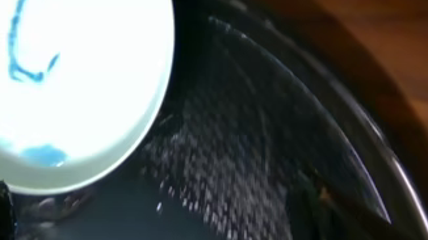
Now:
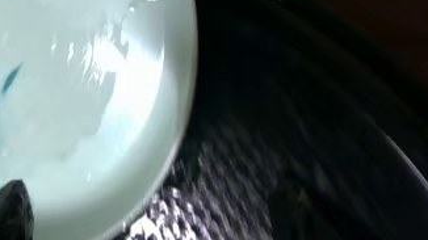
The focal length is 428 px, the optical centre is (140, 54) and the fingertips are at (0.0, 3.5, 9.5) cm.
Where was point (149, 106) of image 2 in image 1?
[147, 78]
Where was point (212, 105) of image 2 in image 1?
[190, 74]
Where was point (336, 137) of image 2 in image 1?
[271, 89]
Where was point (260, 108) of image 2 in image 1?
[222, 74]
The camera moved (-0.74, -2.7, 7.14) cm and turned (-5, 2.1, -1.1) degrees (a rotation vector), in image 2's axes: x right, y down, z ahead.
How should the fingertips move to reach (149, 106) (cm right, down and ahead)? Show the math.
Same point in image 1: (147, 78)
Lens distortion: small
Corrected for the turn = (147, 78) rotated by (5, -2.1, 1.1) degrees = (131, 41)
Disparity in y = 41 - 106 = -65 px
Pixels from centre = 41 - 54 = -13 px
Depth = (focal length · move down - pixels from centre · move ahead) / disparity = (428 · (-2.7) - (-13) · 7.14) / (-65) = (-1155.6 - (-92.82)) / (-65) = -1062.78 / (-65) = 16.4 cm
Right of the camera = (x - centre x) · depth / focal length = (149 - 140) · 16.4 / 428 = 0.3 cm
Down from the camera = (y - centre y) · depth / focal length = (106 - 54) · 16.4 / 428 = 2.0 cm
From the fingertips = (right, down, depth) - fingertips = (0.3, 2.0, 16.4) - (0.0, 3.5, 9.5) = (0.3, -1.5, 6.9) cm
Would the fingertips close on that exact spot? no
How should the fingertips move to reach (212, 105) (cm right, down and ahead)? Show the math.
Same point in image 1: (190, 74)
Lens distortion: small
Corrected for the turn = (190, 74) rotated by (5, -2.1, 1.1) degrees = (174, 37)
Disparity in y = 37 - 105 = -68 px
Pixels from centre = 37 - 54 = -17 px
Depth = (focal length · move down - pixels from centre · move ahead) / disparity = (428 · (-2.7) - (-17) · 7.14) / (-68) = (-1155.6 - (-121.38)) / (-68) = -1034.22 / (-68) = 15.2 cm
Right of the camera = (x - centre x) · depth / focal length = (212 - 140) · 15.2 / 428 = 2.6 cm
Down from the camera = (y - centre y) · depth / focal length = (105 - 54) · 15.2 / 428 = 1.8 cm
From the fingertips = (right, down, depth) - fingertips = (2.6, 1.8, 15.2) - (0.0, 3.5, 9.5) = (2.6, -1.7, 5.7) cm
Would the fingertips close on that exact spot? no
